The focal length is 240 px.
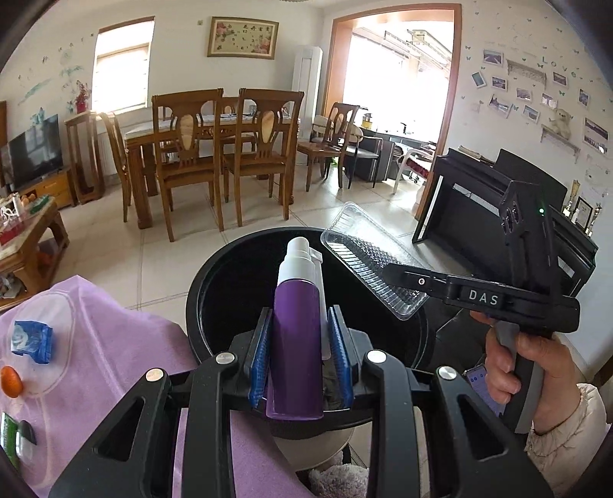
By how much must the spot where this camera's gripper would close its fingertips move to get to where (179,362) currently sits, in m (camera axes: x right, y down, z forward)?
(-0.105, 0.057, 0.040)

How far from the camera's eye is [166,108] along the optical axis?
2.281 metres

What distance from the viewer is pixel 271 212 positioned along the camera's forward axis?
2053 millimetres

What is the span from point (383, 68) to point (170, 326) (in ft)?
15.782

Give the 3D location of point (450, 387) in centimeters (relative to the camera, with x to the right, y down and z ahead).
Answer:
(4.7, 4.1, 5.5)

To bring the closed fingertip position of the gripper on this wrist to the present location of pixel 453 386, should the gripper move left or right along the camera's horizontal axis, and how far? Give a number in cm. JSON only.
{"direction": "right", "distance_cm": 4.9}

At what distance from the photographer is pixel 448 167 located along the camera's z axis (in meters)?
1.425

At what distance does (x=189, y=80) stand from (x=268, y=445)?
364.3 cm

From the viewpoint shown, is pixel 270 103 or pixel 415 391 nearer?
pixel 415 391

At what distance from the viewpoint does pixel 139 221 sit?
1.601m

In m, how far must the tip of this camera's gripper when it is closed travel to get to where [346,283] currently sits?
0.256

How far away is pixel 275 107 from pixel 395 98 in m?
3.532

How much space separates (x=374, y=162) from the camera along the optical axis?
2964mm

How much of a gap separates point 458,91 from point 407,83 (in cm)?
279.5

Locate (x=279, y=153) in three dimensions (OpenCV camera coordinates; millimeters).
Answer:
(-169, -811, 1752)

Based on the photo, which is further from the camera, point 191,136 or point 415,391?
point 191,136

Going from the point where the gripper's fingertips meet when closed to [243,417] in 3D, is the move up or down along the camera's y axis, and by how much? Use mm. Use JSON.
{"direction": "down", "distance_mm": 86}

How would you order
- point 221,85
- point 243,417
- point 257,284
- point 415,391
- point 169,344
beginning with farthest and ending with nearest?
point 221,85 > point 257,284 > point 169,344 > point 243,417 > point 415,391

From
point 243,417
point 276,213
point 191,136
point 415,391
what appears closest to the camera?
point 415,391

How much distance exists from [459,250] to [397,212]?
3.008 ft

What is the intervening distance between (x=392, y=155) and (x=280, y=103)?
2.365 meters

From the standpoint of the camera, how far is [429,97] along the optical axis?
3241mm

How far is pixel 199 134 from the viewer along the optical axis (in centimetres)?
127.3

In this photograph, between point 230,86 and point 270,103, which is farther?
point 230,86

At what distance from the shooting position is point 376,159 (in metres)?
2.946

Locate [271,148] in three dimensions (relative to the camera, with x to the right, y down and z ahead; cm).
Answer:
(-21.8, -78.7, 159.8)

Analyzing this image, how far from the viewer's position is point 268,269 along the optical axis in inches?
13.91
